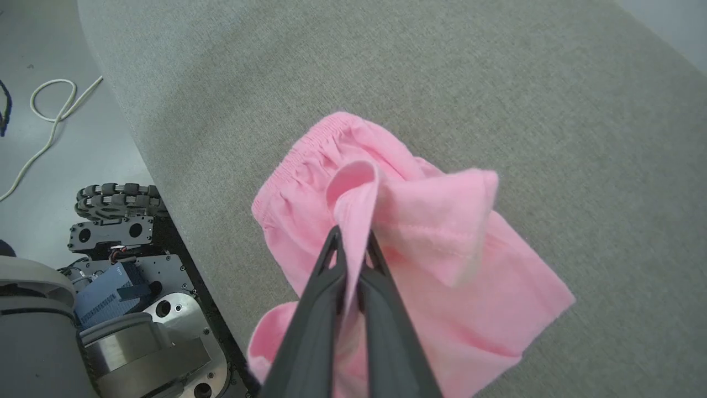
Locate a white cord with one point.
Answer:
(52,105)

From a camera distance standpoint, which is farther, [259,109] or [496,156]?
[259,109]

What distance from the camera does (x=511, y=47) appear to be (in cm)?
23.7

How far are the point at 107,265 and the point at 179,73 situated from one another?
42.3 cm

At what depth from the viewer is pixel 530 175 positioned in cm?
20.4

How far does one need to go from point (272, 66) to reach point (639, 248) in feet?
1.094

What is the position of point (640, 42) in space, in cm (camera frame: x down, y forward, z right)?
(-14.7, 23.8, 27.3)

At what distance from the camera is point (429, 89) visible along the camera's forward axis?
228 millimetres

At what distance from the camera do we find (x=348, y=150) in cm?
18.0

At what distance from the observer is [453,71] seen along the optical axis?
0.231 m

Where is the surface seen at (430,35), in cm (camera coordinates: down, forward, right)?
(-14.7, 24.2, 7.2)

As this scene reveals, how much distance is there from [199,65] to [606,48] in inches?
15.50

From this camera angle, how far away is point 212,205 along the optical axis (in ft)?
0.819

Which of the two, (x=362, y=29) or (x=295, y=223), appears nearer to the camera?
(x=295, y=223)

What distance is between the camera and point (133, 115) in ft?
0.948

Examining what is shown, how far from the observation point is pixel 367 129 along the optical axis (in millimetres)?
185

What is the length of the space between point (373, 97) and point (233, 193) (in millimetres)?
149

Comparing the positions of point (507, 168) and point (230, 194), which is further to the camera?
point (230, 194)
